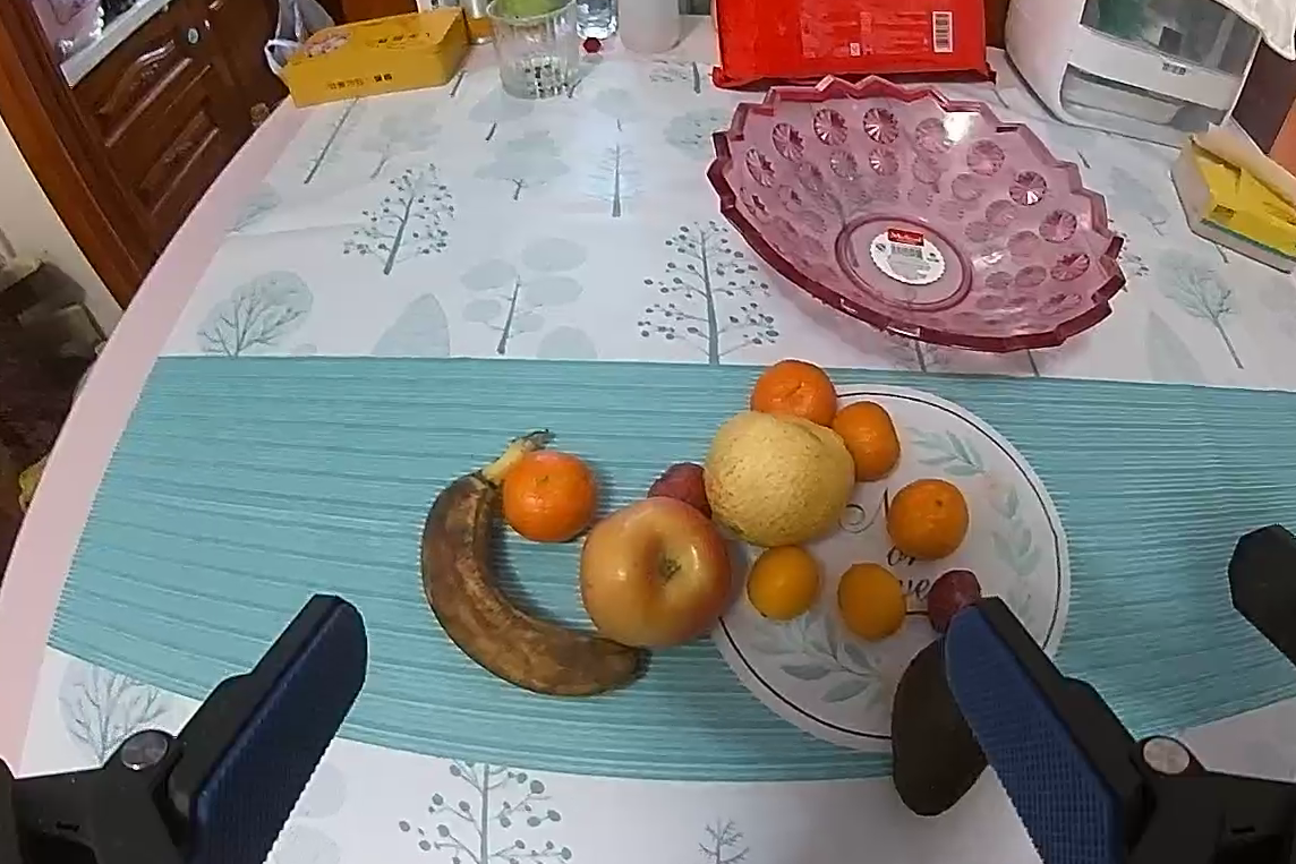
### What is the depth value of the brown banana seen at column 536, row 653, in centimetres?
28.1 centimetres

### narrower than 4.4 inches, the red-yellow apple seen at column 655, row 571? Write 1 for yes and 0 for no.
1

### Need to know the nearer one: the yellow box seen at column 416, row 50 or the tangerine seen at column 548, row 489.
the tangerine

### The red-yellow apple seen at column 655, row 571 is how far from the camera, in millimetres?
278 millimetres

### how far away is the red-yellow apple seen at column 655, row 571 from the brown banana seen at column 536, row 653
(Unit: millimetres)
64 millimetres

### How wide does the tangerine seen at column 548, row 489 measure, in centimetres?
4.5 centimetres

